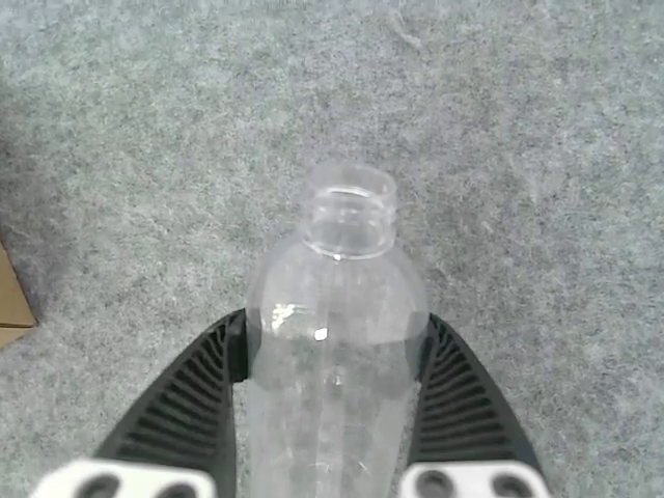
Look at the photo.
Give me the depth of the surface at <543, 440>. (Unit: cm)
Approximately 19.8 cm.
how far away is the surface at <553, 315> from the camera in this shot
(Unit: cm)
Approximately 21.0 cm.
The surface at <473, 83> is less than 58 cm from camera, true? True or false?
True.
Which is nearer in depth, the surface at <217, 52> or the surface at <15, 431>?
The surface at <15, 431>.
Seen from the camera, which is farther off, the surface at <163, 416> or the surface at <242, 187>?
The surface at <242, 187>.
Give the 3D distance separating the surface at <473, 83> and the surface at <543, 440>. (Unit: cm)
Approximately 17.0 cm.
